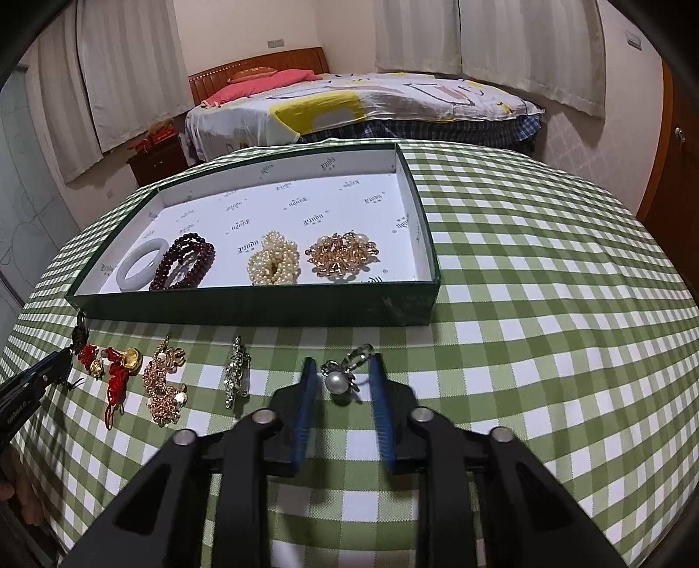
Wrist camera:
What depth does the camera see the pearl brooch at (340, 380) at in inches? 4.5 inches
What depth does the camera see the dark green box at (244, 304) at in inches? 5.3 inches
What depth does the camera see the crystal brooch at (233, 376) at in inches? 4.9 inches
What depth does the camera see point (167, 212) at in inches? 11.7 inches
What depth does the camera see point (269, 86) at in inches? 58.6 inches
